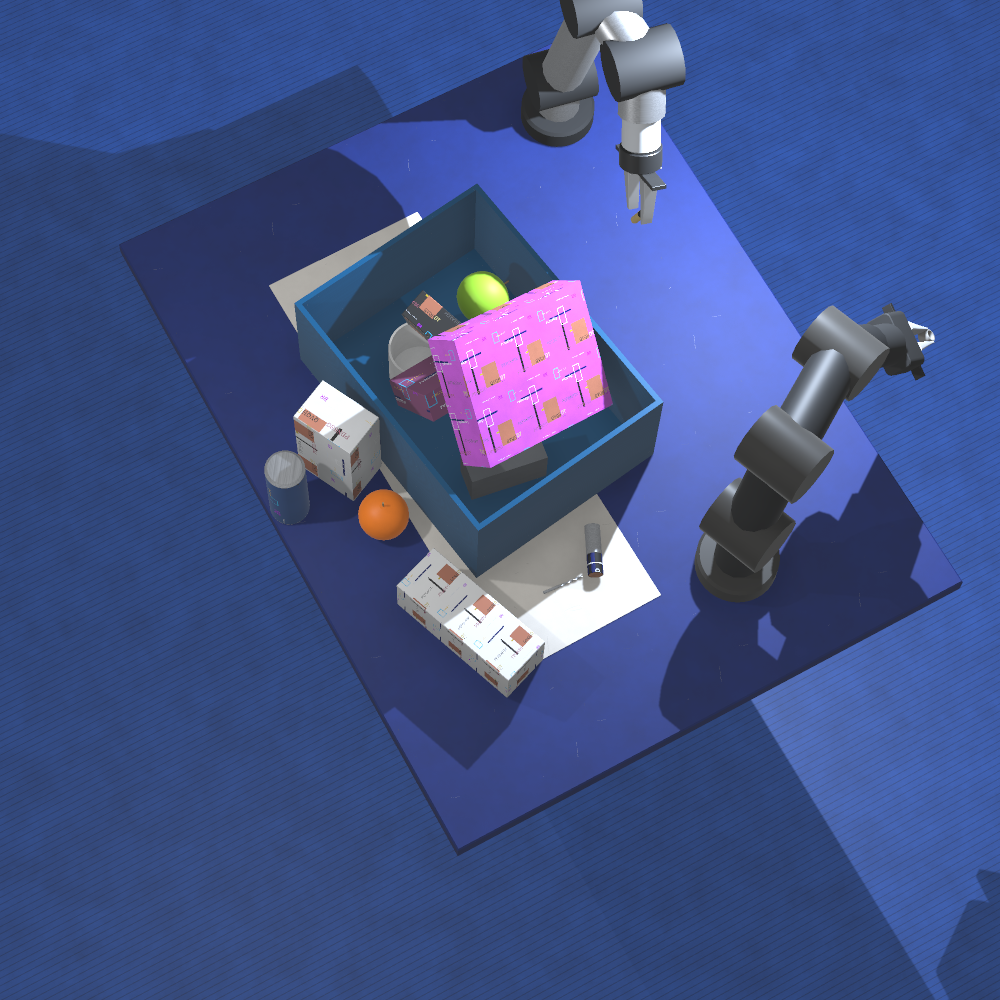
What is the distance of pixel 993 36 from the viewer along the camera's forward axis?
191.67 inches

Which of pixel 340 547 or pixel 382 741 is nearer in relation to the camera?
pixel 340 547

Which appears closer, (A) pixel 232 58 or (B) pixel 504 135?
(B) pixel 504 135

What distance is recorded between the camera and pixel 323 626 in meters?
4.395

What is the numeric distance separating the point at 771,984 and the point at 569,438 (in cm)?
113.7

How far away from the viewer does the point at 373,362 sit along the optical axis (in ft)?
11.681

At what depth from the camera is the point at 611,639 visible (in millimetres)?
3420

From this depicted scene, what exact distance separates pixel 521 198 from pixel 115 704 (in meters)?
1.217

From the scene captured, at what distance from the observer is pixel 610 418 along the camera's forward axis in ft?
11.603

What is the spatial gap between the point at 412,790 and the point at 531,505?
106.8cm

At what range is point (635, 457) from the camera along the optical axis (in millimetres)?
3480

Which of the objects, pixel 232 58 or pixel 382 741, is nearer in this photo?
pixel 382 741

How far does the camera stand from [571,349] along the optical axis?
3.371 meters

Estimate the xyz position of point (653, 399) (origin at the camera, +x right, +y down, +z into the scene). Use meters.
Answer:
(0.199, -0.130, 3.369)

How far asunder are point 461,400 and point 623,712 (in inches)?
18.23

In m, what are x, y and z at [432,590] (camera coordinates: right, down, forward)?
(-0.087, 0.117, 3.365)

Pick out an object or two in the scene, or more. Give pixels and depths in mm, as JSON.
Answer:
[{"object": "battery", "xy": [593, 550], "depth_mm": 3444}, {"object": "can", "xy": [287, 487], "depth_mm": 3351}]

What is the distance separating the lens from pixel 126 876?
13.860 ft
